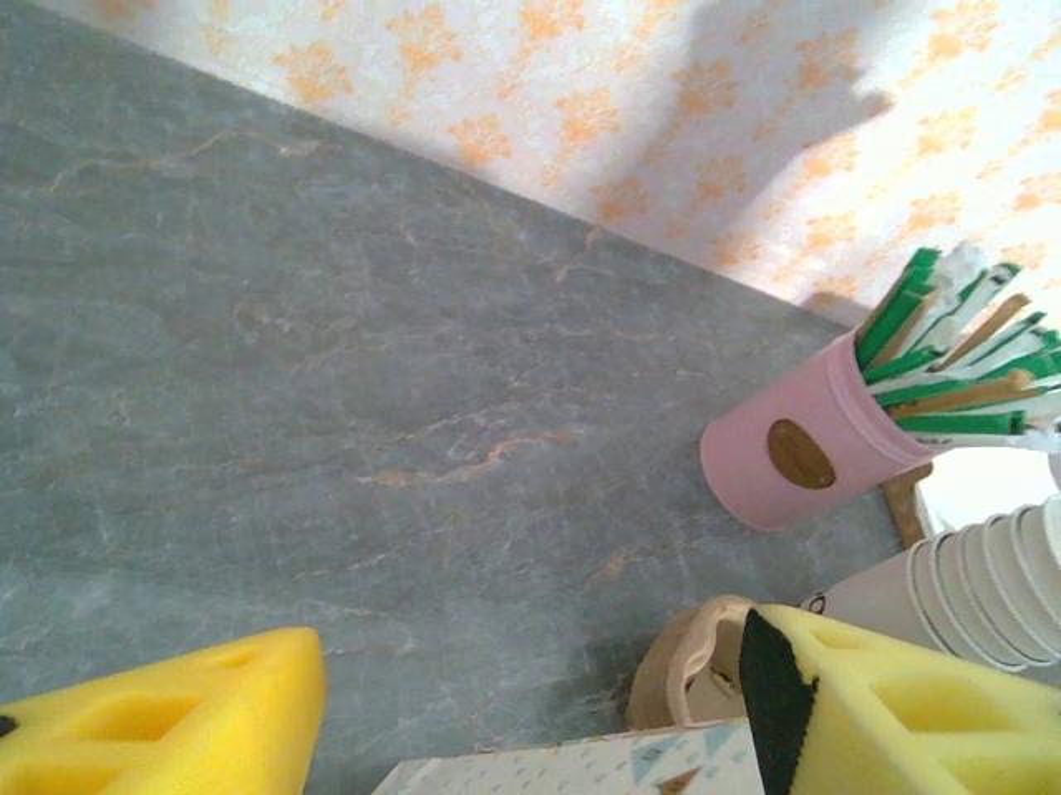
wondering how long the oval brown label near 798,456 is
(in cm) Answer in JSON.
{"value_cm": 5.6}
